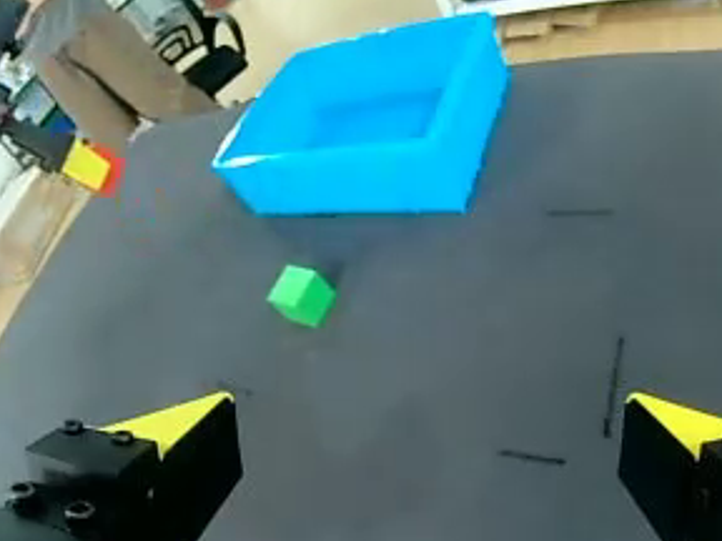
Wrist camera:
What is the depth value of the green cube located at (302, 291), in cm? Answer: 37.2
What is the depth value of the blue plastic box located at (339, 184), in cm? Answer: 40.1
What is the depth value of the spot at (279, 6), in cm? Answer: 327.4
What is the depth value of the spot at (552, 101), in cm? Answer: 40.3
